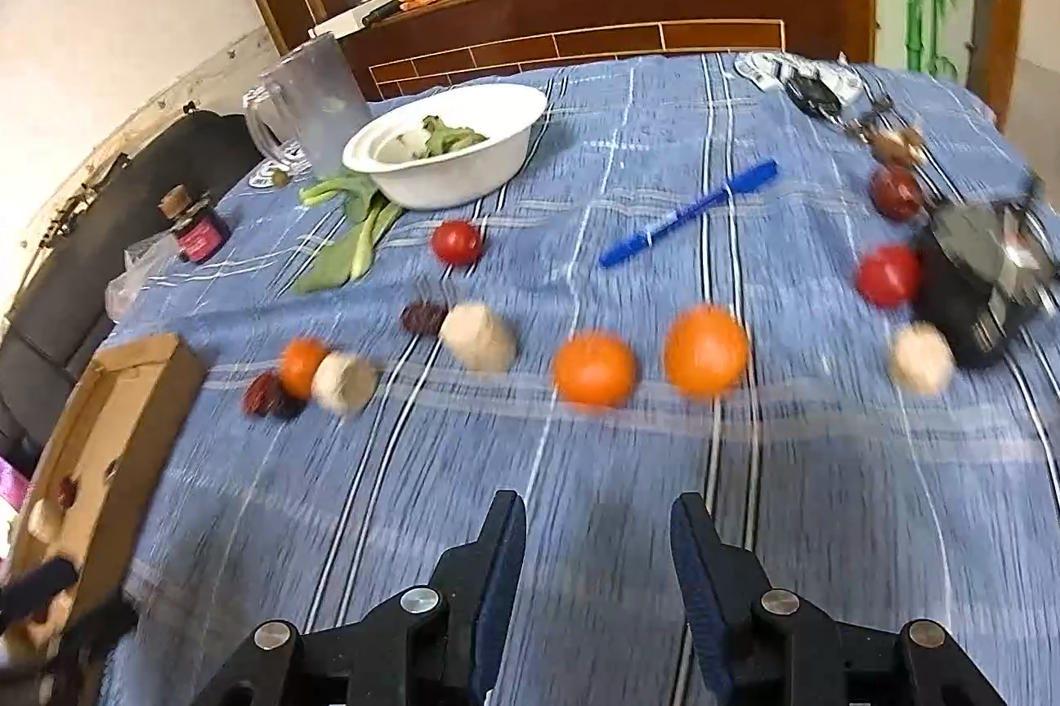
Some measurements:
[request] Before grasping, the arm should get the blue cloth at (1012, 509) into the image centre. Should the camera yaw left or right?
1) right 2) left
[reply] 1)
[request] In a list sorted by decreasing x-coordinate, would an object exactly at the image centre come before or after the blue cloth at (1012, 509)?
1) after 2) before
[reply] 1)
